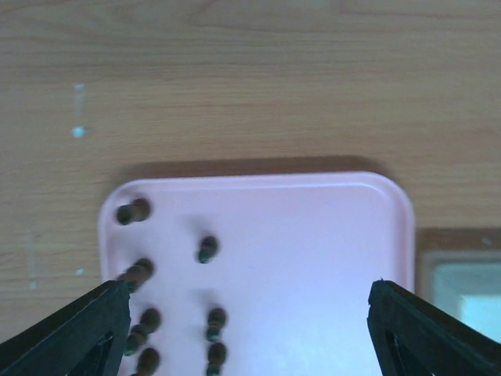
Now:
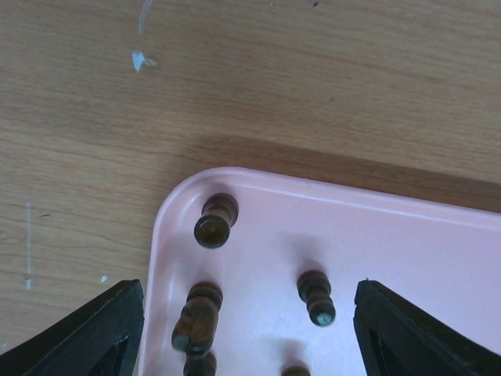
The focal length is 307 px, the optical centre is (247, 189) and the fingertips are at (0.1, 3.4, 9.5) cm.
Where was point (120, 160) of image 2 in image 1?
[77, 192]
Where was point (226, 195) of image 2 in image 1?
[142, 199]
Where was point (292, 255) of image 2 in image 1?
[192, 229]
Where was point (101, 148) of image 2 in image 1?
[64, 187]
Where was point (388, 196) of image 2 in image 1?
[240, 177]
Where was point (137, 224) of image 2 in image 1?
[94, 230]
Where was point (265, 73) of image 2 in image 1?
[150, 123]
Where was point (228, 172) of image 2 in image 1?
[136, 184]
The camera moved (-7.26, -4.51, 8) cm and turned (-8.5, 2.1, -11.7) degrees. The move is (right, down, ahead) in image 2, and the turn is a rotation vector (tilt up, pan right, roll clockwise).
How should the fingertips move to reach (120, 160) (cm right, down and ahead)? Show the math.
Match in image 1: (77, 192)
Lens distortion: small
Without the rotation = (77, 192) rotated by (8.5, -2.1, 11.7) degrees = (67, 109)
Parallax in x = 67 − 120 = -53 px
Pixels from centre = 67 − 247 = -180 px
Depth = (focal length × move right − pixels from centre × move ahead) / parallax = (307 × (-7.26) − (-180) × 8) / (-53) = (-2228.82 − (-1440)) / (-53) = -788.82 / (-53) = 14.9 cm
Right of the camera = (x − centre x) × depth / focal length = (120 − 247) × 14.9 / 307 = -6.2 cm
Down from the camera = (y − centre y) × depth / focal length = (160 − 189) × 14.9 / 307 = -1.4 cm
Offset = (right, down, depth) − fingertips = (-6.2, -1.4, 14.9) − (0.1, 3.4, 9.5) = (-6.3, -4.8, 5.4) cm
Between the fingers? no
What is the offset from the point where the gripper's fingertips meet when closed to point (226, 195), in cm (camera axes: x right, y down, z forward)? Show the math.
Match in image 1: (142, 199)
Lens distortion: small
Without the rotation = (142, 199) rotated by (8.5, -2.1, 11.7) degrees = (133, 130)
Parallax in x = 133 − 226 = -93 px
Pixels from centre = 133 − 247 = -114 px
Depth = (focal length × move right − pixels from centre × move ahead) / parallax = (307 × (-7.26) − (-114) × 8) / (-93) = (-2228.82 − (-912)) / (-93) = -1316.82 / (-93) = 14.2 cm
Right of the camera = (x − centre x) × depth / focal length = (226 − 247) × 14.2 / 307 = -1.0 cm
Down from the camera = (y − centre y) × depth / focal length = (195 − 189) × 14.2 / 307 = 0.3 cm
Offset = (right, down, depth) − fingertips = (-1.0, 0.3, 14.2) − (0.1, 3.4, 9.5) = (-1.1, -3.1, 4.7) cm
Between the fingers? no
